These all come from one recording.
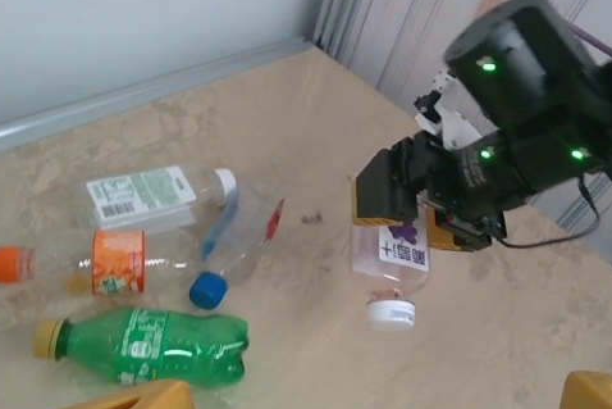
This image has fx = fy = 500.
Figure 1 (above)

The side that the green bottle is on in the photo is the left.
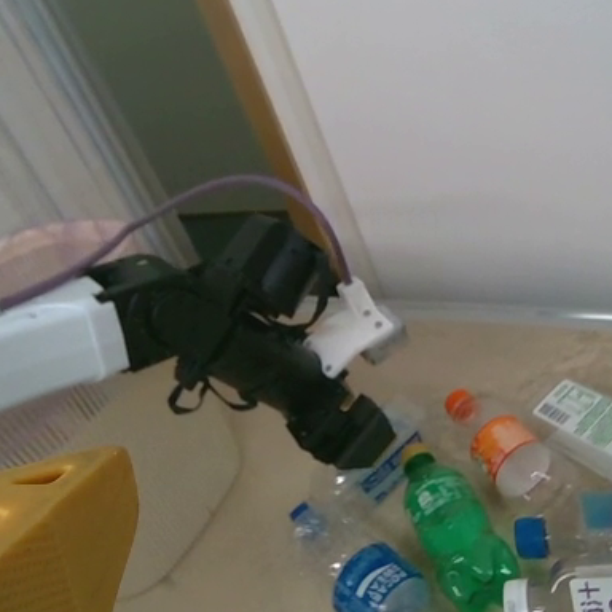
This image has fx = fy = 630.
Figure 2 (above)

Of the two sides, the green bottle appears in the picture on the right.
